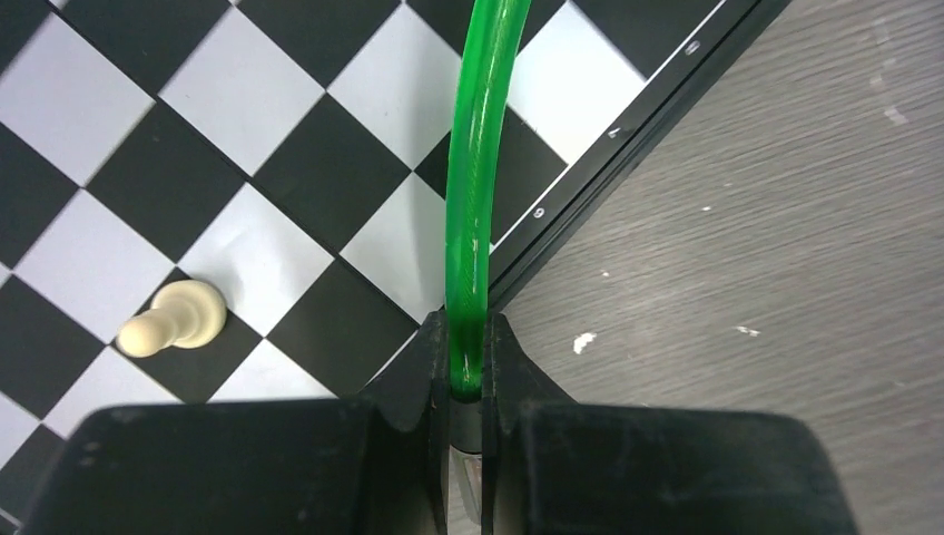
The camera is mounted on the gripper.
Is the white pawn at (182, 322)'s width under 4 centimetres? yes
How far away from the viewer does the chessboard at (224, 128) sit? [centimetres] 14.6 centimetres
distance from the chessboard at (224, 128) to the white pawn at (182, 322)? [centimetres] 6.0 centimetres
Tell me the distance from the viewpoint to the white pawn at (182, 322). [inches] 5.5 inches
